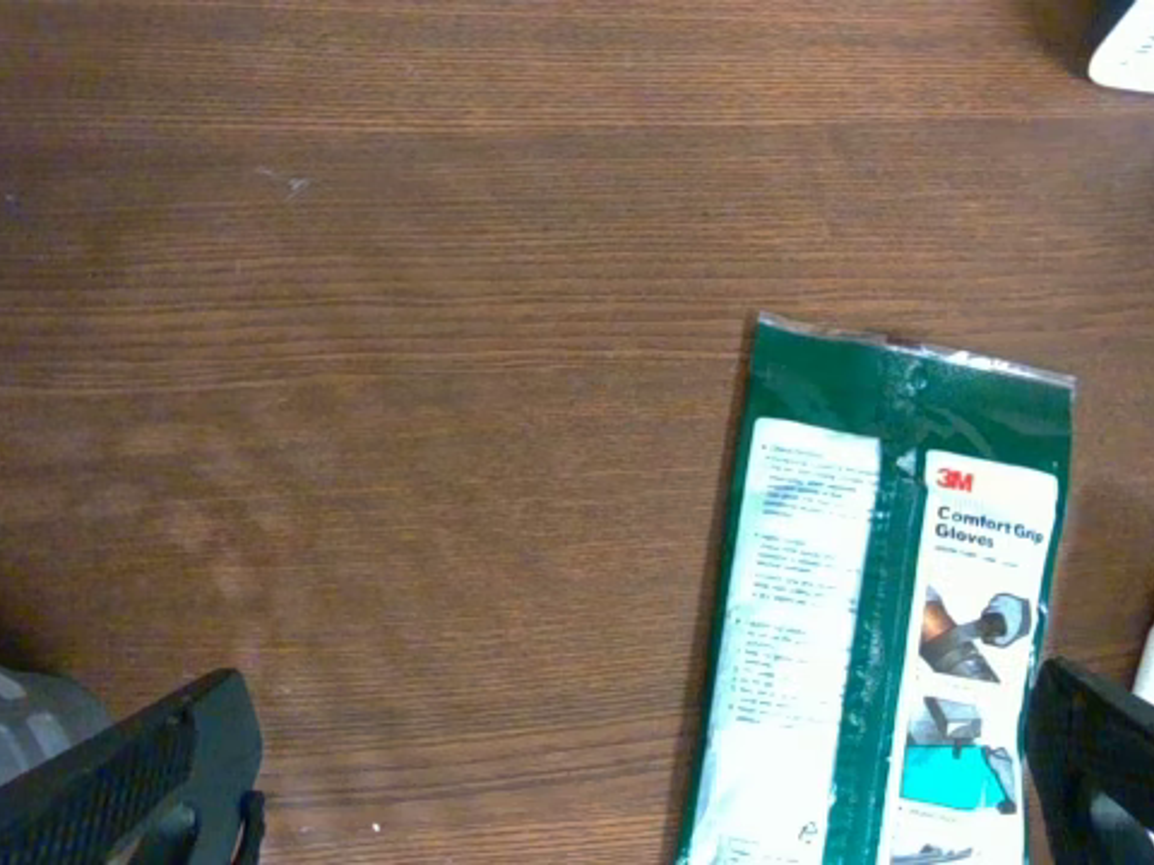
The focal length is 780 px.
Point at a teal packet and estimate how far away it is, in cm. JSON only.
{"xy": [902, 445], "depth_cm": 31.8}
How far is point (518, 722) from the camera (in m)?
0.302
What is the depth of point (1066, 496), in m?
0.324
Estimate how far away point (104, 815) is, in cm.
6.9
